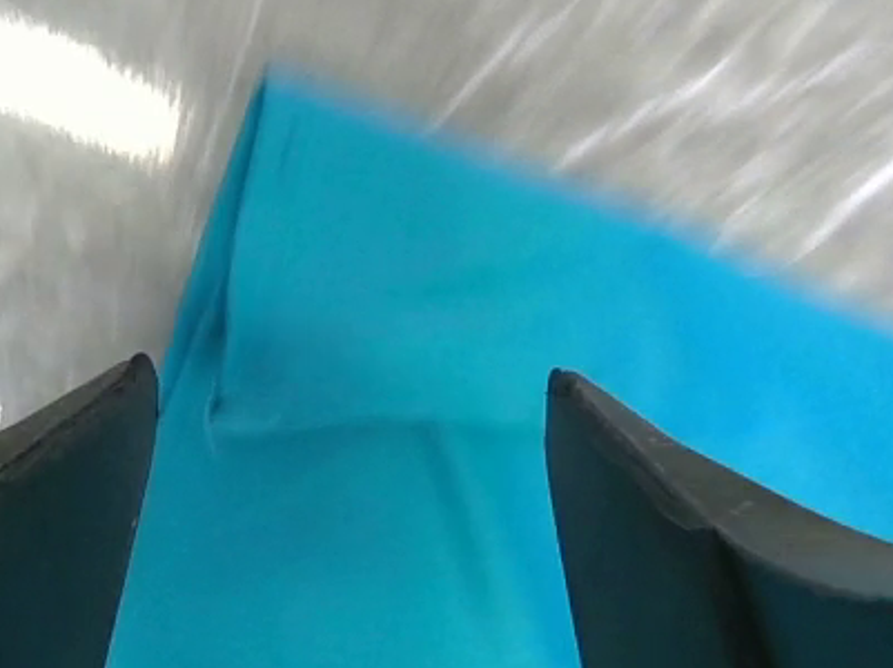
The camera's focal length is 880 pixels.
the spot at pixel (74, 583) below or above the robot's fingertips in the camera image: below
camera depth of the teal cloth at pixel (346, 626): 310 mm
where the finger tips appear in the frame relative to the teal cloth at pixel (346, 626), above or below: above
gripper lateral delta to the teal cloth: 8 mm left
